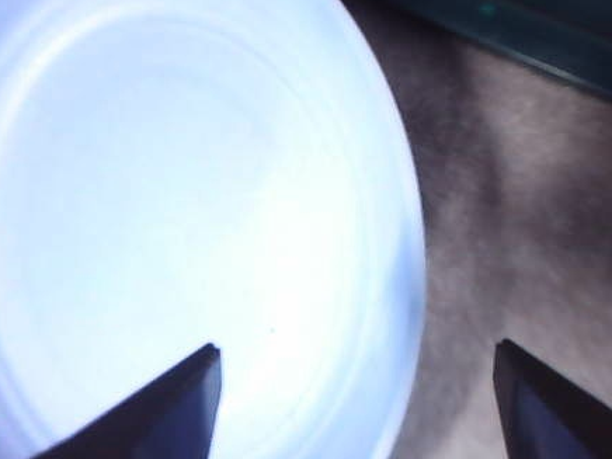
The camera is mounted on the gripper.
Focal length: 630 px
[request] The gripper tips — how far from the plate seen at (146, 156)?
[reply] approximately 10.5 cm
